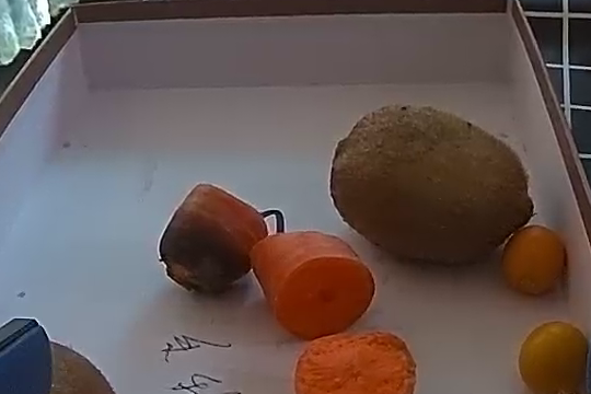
- distance from camera to the small orange fruit at (532, 262): 10 inches
- camera-to-kiwi at (423, 183) distance: 10 inches
